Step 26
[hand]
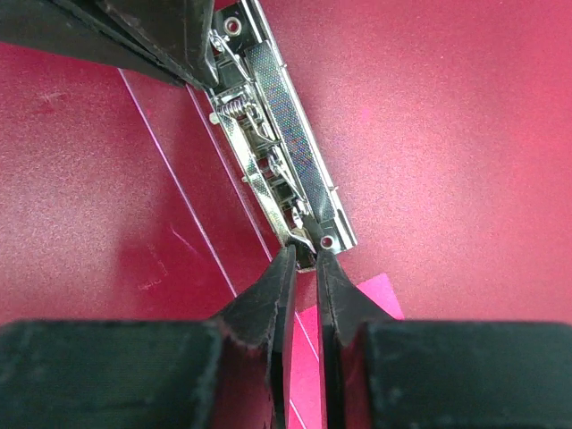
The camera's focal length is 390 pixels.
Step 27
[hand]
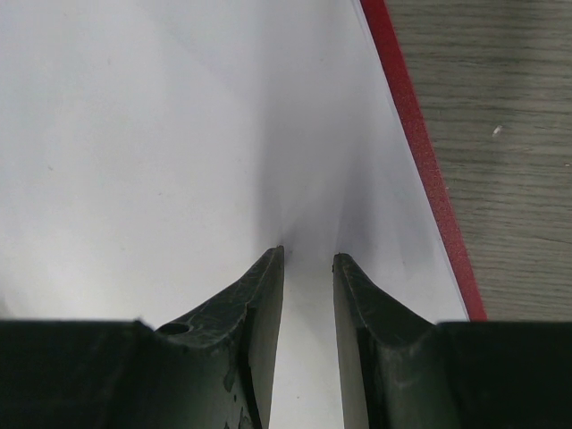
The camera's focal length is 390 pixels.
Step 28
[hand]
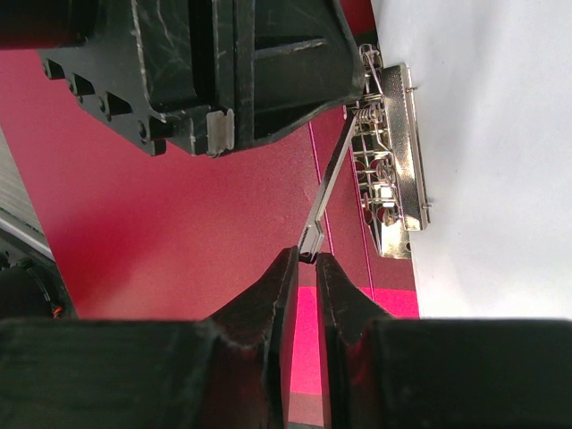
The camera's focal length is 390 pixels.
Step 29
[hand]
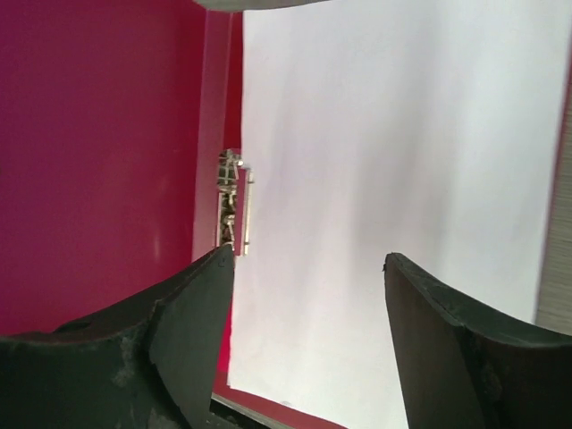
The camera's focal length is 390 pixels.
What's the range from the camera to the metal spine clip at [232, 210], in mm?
316

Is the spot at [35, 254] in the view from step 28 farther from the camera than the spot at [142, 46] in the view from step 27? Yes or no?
Yes

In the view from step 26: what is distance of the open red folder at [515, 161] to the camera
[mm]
162

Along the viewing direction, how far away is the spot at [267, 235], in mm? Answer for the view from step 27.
153

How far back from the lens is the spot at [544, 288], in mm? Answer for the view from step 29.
210

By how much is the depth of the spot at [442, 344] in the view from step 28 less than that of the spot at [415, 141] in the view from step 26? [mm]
122

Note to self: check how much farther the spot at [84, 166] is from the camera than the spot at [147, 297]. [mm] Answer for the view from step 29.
145

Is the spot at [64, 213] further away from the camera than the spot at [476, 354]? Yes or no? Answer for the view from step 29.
Yes

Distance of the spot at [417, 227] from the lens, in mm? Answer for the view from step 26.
160

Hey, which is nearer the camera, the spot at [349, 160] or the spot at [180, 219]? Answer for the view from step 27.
spot at [349, 160]

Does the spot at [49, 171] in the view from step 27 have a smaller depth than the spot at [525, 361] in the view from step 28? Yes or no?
No

